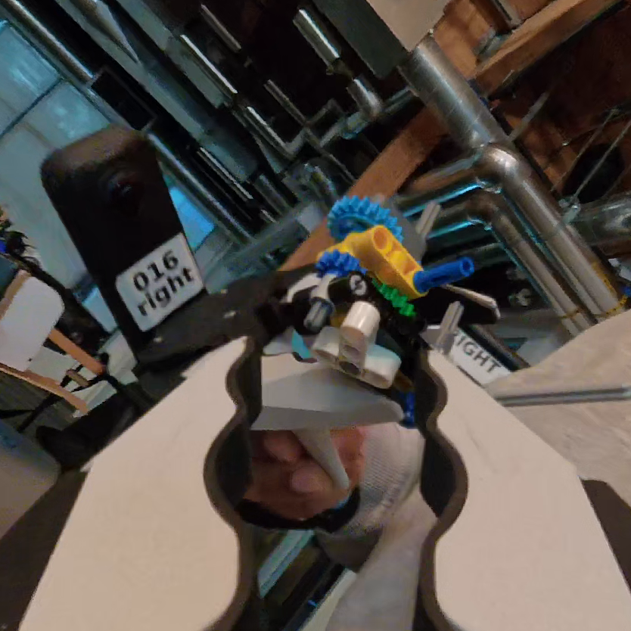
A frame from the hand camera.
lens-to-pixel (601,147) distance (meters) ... 3.3
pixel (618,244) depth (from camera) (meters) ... 3.1
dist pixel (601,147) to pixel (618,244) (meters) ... 0.6
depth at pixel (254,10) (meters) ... 4.2
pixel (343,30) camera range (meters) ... 3.0
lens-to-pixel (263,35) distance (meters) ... 4.3
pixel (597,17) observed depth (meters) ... 2.6
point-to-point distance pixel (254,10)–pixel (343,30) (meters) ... 1.5
